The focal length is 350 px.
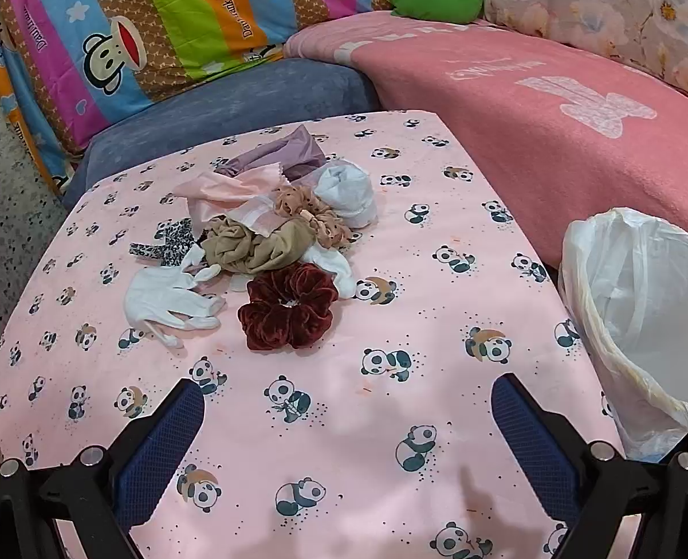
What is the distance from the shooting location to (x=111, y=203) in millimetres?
470

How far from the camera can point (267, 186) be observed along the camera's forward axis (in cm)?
30.1

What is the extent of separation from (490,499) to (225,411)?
0.610 feet

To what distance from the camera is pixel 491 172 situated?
0.537 m

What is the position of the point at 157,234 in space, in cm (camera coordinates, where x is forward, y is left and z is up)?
(38.0, 22.4, 5.3)

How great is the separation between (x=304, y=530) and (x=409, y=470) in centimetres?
7.4

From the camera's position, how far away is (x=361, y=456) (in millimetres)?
199

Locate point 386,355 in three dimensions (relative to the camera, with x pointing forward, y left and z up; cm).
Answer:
(24.5, -3.0, -5.4)

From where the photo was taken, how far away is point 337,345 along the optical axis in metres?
0.256

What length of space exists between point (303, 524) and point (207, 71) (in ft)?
3.606

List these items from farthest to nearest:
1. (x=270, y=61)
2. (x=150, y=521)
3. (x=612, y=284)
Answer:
(x=270, y=61) > (x=612, y=284) > (x=150, y=521)

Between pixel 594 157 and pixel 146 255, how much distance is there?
555 mm

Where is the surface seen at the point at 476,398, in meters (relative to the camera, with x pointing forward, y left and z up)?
(0.213, -0.088, -0.079)

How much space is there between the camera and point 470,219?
327 mm

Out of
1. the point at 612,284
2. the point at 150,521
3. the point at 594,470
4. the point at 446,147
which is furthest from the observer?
the point at 446,147

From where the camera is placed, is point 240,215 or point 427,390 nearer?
point 427,390

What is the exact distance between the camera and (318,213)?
31.5 cm

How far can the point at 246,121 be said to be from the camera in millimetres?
674

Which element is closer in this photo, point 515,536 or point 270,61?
point 515,536

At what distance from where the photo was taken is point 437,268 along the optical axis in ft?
0.953

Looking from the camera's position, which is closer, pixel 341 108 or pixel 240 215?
pixel 240 215

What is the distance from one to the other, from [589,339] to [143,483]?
10.96 inches

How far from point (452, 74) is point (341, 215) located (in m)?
0.416
